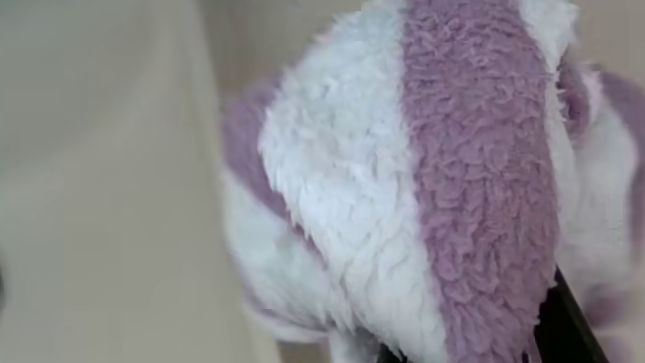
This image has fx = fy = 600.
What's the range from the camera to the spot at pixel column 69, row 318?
50.4cm
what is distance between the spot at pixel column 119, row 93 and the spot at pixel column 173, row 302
15.6cm
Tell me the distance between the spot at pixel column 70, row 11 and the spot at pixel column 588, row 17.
31.4cm
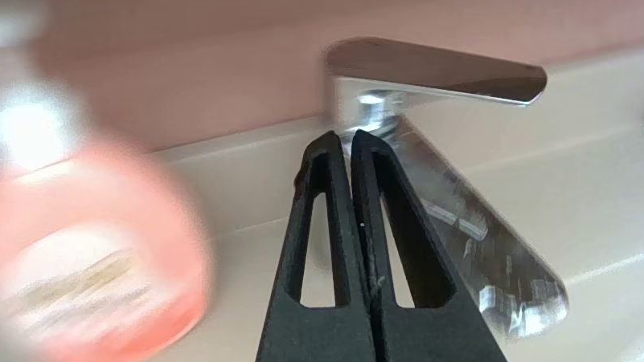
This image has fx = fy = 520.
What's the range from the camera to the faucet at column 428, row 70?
24.2cm
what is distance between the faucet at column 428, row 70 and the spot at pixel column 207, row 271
17.0cm
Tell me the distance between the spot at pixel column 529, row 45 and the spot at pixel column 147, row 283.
30.0cm
